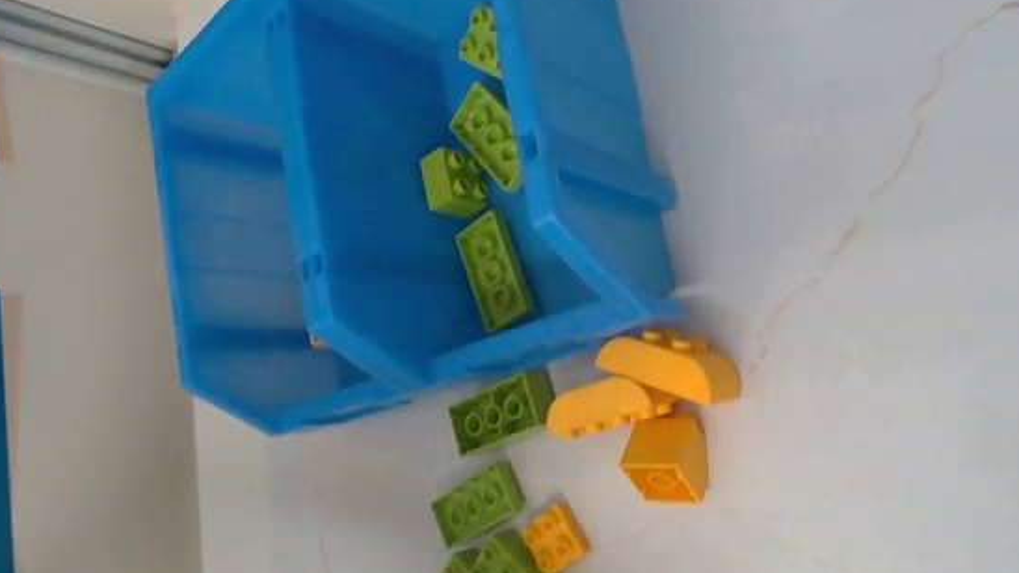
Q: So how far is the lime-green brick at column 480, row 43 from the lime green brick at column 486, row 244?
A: 11.2 cm
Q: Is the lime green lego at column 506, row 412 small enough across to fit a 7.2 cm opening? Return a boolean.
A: true
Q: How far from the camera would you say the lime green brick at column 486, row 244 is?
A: 42.6 cm
